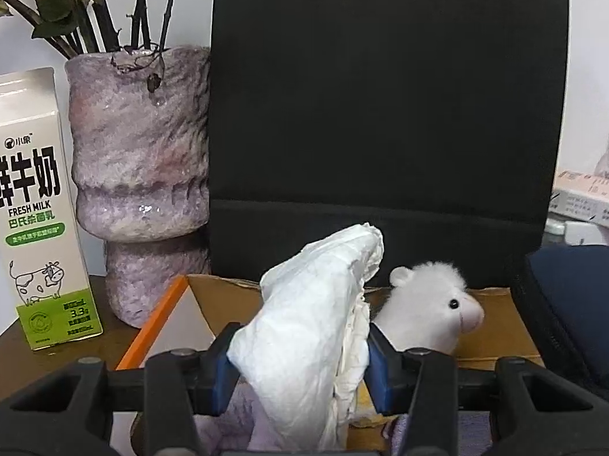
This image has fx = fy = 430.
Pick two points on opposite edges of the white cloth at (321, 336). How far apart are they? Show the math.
Physical size: about 3.7 cm
Edges: (246, 326), (366, 342)
Apparent size = sqrt((366 - 246)^2 + (342 - 326)^2) = 121 px
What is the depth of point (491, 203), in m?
0.288
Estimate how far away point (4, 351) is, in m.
0.315
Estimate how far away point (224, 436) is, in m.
0.201
